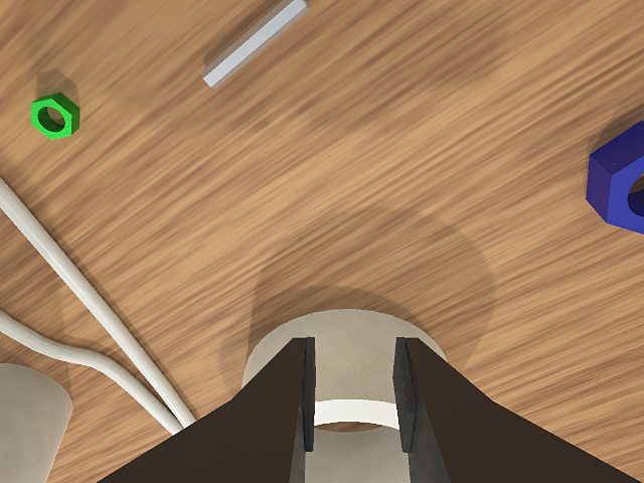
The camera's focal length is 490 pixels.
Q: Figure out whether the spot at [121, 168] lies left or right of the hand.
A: left
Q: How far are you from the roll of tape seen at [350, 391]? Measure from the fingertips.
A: 2.9 in
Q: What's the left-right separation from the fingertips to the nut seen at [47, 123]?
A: left: 4.0 in
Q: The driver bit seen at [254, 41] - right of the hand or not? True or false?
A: false
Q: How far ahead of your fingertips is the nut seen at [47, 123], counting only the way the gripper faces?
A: 3.2 in
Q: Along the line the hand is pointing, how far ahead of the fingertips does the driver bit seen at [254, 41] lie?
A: 3.1 in
